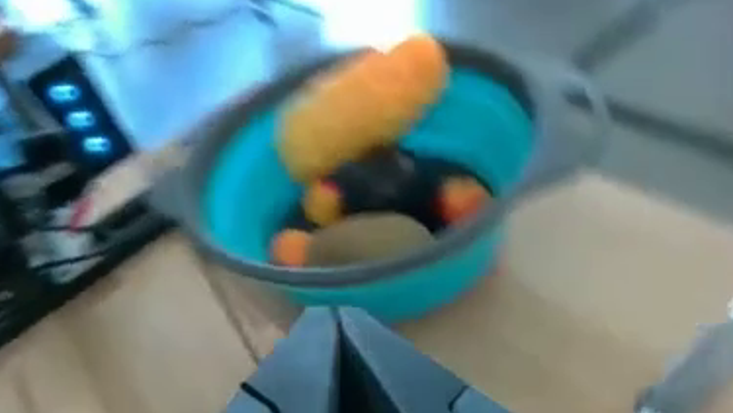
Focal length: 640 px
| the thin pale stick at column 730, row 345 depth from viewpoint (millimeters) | 300 |
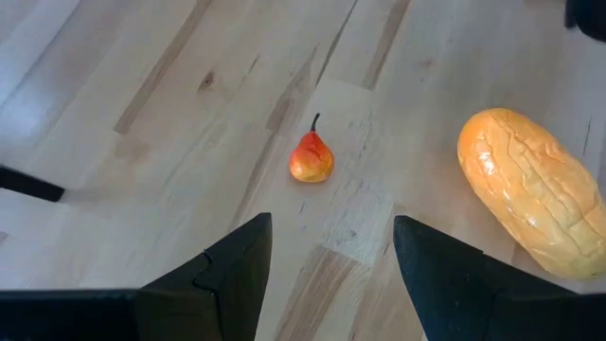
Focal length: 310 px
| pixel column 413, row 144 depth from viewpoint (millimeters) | 232 |
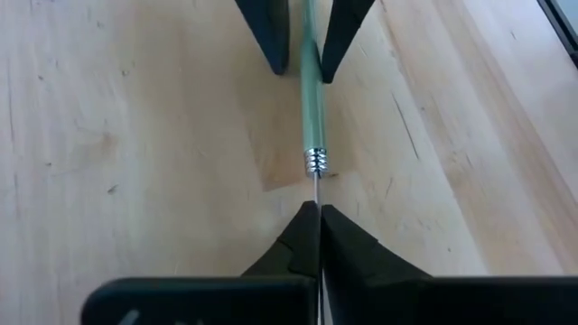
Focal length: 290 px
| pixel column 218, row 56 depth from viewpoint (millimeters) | 88 |
